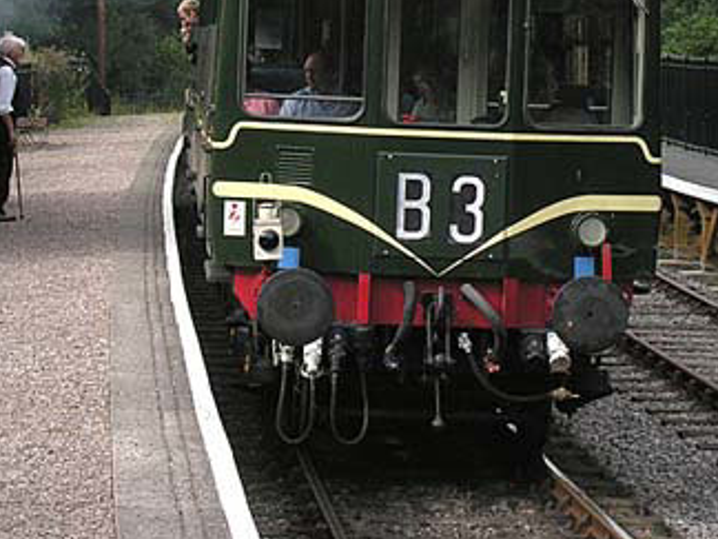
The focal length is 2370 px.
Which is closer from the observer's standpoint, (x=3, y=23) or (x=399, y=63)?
(x=399, y=63)

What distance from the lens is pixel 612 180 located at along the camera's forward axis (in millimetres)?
11248

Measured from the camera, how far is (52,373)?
530 inches

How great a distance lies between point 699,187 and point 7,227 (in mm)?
6889

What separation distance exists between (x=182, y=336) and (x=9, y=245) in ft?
23.7

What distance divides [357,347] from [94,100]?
45.6 m

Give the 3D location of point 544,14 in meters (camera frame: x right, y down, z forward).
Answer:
(0.88, -1.22, 11.24)

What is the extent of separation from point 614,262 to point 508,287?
57 centimetres

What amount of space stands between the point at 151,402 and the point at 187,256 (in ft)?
29.5

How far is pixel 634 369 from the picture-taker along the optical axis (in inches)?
642

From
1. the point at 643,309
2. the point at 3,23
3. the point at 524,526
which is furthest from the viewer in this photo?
the point at 3,23

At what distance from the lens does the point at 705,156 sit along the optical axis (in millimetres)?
30643

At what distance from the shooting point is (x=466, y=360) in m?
11.2

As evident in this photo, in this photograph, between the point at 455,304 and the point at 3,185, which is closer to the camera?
the point at 455,304

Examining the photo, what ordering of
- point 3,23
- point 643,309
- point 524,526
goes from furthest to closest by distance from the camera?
point 3,23
point 643,309
point 524,526

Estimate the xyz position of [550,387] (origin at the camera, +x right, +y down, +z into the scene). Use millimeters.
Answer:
(925, 566, 11424)

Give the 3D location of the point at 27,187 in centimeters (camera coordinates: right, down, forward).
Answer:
(-402, -100, 2883)

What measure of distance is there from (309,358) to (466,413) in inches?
36.3

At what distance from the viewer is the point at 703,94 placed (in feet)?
103

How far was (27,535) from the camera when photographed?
9307 mm

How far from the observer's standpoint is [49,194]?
90.7 ft

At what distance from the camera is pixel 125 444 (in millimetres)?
11129

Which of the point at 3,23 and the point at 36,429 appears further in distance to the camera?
the point at 3,23
